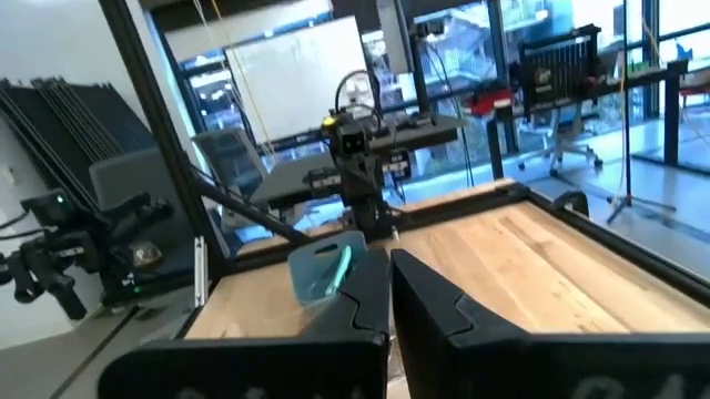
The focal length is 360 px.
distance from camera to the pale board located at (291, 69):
322.1 centimeters
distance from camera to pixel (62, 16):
297.2 centimeters
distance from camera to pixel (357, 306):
6.7 centimeters
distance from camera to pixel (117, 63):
333.7 centimeters
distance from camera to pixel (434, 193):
339.1 centimeters
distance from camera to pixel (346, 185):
62.2 centimeters
